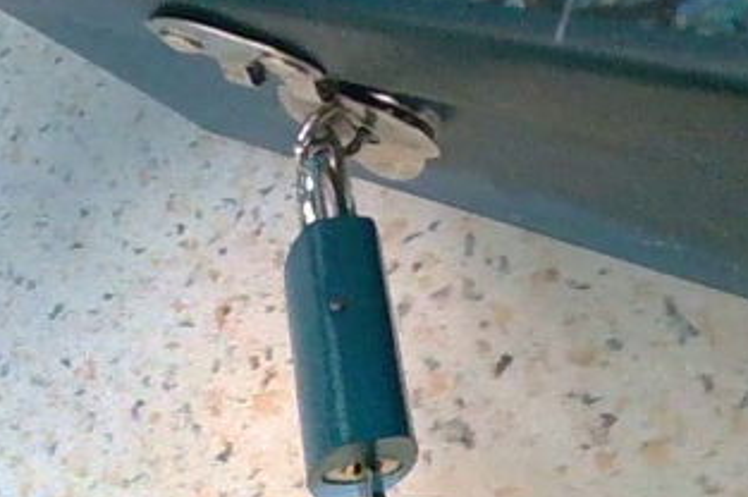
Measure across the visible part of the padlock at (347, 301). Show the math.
True span ≈ 1.1 cm
Endpoints: (289, 309), (388, 297)
Span in the image = √((388 - 289)² + (309 - 297)²) = 100 px
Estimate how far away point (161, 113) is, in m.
0.20
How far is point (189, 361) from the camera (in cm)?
17.1
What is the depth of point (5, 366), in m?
0.20
